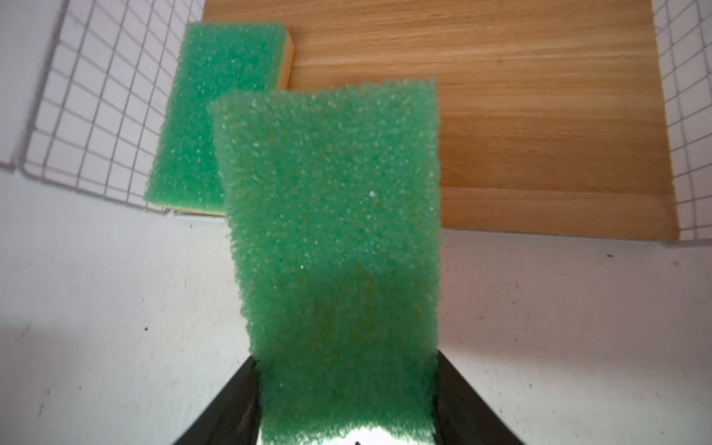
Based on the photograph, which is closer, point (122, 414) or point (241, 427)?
point (241, 427)

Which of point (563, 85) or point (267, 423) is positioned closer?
point (267, 423)

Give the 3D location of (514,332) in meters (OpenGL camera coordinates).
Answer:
(0.097, -0.059, -0.141)

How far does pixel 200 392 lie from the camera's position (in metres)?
0.16

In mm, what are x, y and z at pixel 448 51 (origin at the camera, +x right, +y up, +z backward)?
(67, 101, -158)

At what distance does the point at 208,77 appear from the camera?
158 mm

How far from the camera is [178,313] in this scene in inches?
6.72

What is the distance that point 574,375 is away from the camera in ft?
0.44

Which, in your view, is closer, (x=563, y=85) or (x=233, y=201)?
(x=233, y=201)

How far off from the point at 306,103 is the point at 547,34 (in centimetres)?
17.0

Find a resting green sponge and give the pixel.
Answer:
(215, 112)

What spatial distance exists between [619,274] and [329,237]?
169mm

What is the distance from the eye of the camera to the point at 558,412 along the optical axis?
13.3 cm

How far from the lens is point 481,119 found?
5.86 inches

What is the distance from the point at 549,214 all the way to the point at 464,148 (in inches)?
2.23

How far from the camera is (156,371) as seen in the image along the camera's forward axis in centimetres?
16.7

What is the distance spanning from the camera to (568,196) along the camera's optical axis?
0.447 feet

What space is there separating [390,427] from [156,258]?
18.2 cm

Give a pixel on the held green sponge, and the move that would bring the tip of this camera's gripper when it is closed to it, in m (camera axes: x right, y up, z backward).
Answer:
(330, 231), offset (-0.005, 0.048, 0.013)
